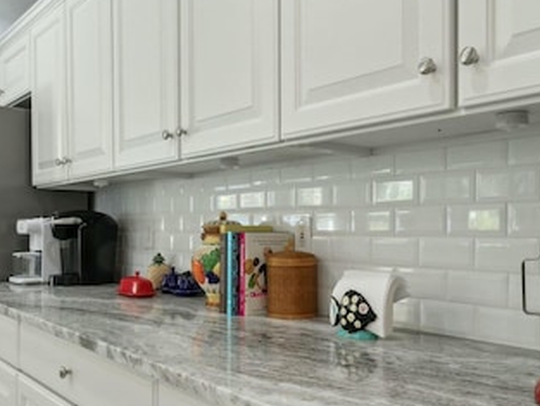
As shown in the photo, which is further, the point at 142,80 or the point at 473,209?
the point at 142,80

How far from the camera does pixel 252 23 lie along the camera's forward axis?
1538 mm

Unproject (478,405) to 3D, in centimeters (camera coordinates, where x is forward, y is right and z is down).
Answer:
(81, 30, 29)

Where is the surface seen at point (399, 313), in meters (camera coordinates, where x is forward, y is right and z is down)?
(1.48, 0.34, 0.29)

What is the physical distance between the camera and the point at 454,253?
1.36 m

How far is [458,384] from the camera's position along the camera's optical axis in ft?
3.02

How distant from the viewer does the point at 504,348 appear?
121 centimetres

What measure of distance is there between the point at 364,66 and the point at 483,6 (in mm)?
284

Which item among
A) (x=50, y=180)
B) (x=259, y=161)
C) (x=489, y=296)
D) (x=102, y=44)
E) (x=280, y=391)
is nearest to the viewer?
(x=280, y=391)

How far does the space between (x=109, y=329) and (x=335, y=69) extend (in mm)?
854

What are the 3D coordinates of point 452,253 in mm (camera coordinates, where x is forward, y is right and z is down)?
(1364, 438, 120)

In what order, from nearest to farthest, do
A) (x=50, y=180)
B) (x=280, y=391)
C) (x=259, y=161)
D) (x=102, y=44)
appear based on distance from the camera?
(x=280, y=391), (x=259, y=161), (x=102, y=44), (x=50, y=180)

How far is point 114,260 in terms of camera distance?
9.22 ft

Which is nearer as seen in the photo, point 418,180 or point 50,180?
point 418,180

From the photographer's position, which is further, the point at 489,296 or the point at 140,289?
the point at 140,289

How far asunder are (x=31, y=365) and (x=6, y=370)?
0.28 metres

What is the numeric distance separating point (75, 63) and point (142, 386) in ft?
5.63

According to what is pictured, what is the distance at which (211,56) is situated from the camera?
1.70 meters

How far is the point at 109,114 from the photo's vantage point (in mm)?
2236

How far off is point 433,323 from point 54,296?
1.50 metres

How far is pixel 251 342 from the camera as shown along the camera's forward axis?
1299mm

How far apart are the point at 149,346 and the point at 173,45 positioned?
100 cm

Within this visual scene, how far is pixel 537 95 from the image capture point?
92 centimetres
